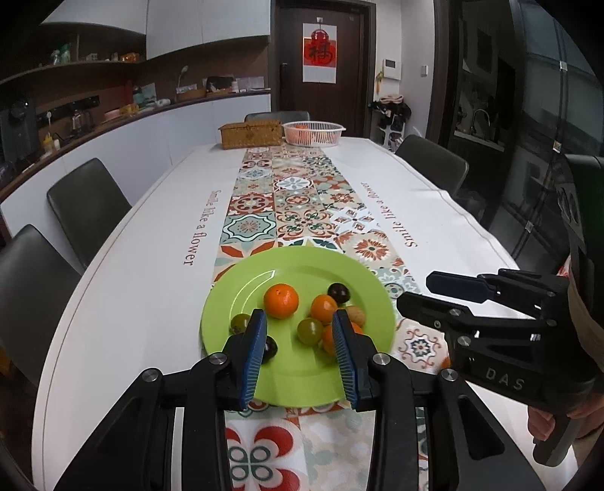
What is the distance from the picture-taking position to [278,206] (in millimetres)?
467

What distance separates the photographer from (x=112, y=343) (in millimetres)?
216

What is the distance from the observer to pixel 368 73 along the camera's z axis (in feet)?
5.265

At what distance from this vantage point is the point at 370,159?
75.1cm

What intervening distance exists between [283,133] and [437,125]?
137.3 centimetres

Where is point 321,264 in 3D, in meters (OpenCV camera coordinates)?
(0.030, 0.011, 0.314)

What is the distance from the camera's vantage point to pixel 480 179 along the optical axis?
1772 mm

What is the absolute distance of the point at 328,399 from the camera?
17.4 cm

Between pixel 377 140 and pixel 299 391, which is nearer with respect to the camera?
pixel 299 391

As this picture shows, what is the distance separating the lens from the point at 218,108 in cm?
147.1

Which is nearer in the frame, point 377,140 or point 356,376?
point 356,376

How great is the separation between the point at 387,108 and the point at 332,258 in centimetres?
198.5

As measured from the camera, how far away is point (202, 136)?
158.9 centimetres

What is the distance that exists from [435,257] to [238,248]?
334 mm

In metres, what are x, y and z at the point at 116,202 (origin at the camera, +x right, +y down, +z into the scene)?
(-0.820, -0.242, 0.783)

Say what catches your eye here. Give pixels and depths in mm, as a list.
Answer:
- yellow-green tomato [309, 331]: 224 mm
- green plate [302, 382]: 194 mm
- wicker box [251, 134]: 832 mm

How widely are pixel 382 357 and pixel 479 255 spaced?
430mm

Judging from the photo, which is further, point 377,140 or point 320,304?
point 377,140
